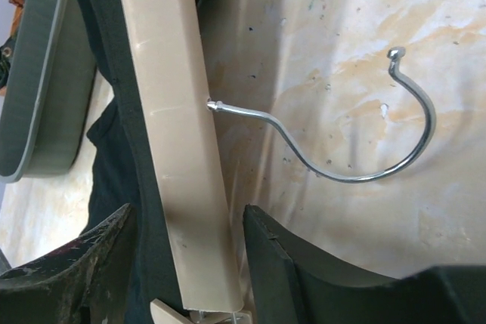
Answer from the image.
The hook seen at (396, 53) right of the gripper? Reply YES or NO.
YES
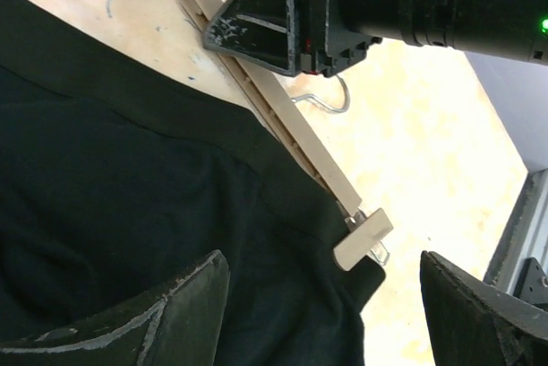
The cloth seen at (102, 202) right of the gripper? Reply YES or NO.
NO
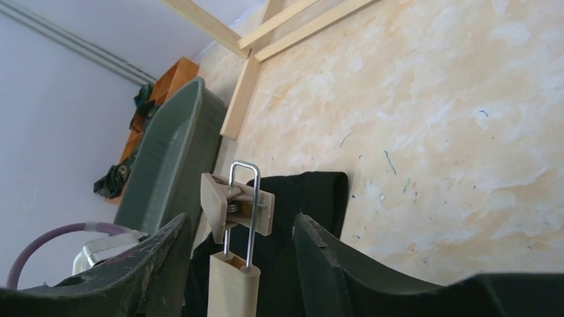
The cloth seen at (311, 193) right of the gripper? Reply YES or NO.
YES
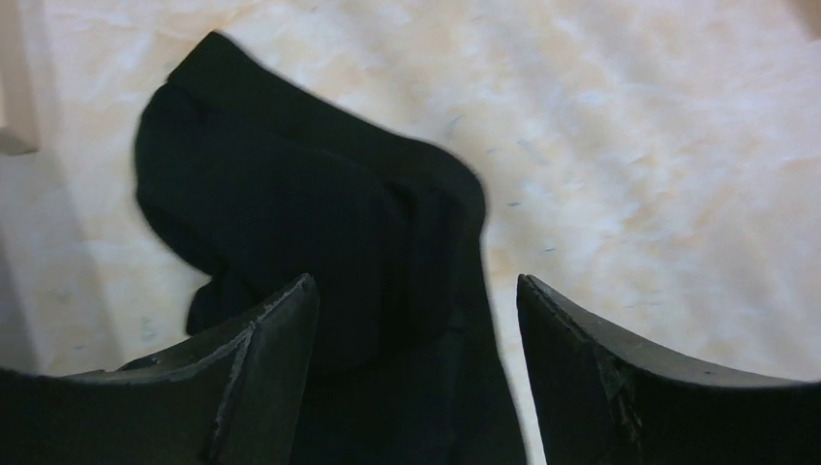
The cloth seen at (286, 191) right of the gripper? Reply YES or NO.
NO
